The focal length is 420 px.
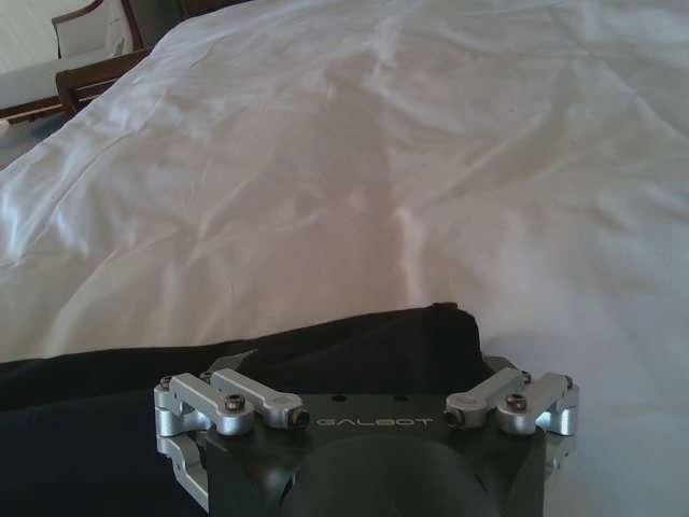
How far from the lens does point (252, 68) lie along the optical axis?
0.76 metres

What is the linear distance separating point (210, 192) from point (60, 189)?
0.23 metres

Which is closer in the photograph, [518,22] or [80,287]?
[80,287]

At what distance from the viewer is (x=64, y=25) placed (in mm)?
3138

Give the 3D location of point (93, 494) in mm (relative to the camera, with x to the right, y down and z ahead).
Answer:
(-127, 120, 216)

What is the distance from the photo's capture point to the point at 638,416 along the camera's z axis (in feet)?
0.64

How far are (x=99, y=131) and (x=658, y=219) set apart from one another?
81.6 centimetres

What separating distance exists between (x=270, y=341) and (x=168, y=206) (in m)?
0.26

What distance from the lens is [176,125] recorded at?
0.63 meters

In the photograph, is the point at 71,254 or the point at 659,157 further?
the point at 71,254

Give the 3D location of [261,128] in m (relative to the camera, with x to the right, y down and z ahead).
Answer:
(-0.101, -0.173, 0.543)

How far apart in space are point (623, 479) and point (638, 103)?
1.192 ft

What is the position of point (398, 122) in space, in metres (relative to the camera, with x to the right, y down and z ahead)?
(0.069, -0.163, 0.490)

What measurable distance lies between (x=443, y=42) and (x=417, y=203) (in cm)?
36.4

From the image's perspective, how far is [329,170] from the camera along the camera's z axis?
0.44 m

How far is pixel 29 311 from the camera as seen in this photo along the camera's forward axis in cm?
35.6

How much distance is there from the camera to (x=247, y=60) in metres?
0.81

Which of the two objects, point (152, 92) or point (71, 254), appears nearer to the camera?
point (71, 254)

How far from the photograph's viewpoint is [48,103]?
2898mm

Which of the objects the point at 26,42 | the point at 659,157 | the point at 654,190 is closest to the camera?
the point at 654,190

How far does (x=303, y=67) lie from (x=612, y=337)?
2.046ft

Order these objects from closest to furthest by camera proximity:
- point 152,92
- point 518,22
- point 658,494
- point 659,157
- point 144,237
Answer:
1. point 658,494
2. point 659,157
3. point 144,237
4. point 518,22
5. point 152,92

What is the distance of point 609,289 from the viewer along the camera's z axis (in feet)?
0.78
